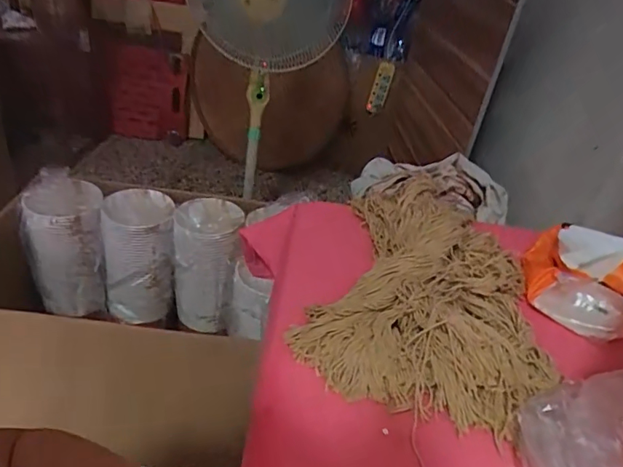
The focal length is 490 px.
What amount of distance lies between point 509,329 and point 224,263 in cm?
77.4

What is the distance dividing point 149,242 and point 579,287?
0.90 m

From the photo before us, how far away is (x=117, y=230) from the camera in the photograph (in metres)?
1.12

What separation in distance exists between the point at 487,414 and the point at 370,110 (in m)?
2.03

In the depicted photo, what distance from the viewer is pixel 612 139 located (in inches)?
39.57

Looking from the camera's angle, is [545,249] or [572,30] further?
[572,30]

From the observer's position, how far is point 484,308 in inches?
19.47

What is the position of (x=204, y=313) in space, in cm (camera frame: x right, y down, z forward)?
(-27.0, 20.3, 124.6)

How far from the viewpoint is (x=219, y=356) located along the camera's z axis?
2.851 ft

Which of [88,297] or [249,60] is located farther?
[249,60]

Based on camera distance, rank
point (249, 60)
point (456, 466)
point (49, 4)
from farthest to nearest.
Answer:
point (49, 4) > point (249, 60) > point (456, 466)

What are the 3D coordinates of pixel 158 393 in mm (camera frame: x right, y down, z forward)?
(-276, 288, 888)

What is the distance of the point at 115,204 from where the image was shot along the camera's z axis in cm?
118.1

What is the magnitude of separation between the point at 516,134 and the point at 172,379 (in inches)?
46.80

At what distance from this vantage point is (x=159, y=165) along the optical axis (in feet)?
7.86

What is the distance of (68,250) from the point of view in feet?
3.79

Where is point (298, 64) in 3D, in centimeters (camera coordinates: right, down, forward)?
(-3.8, -50.7, 147.6)

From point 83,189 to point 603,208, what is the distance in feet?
3.89

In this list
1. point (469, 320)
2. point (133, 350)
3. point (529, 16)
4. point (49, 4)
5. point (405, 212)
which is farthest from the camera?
point (49, 4)

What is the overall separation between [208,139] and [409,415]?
2.08 metres

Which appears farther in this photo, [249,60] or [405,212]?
[249,60]

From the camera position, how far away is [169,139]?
95.41 inches

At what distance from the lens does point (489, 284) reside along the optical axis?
504 millimetres
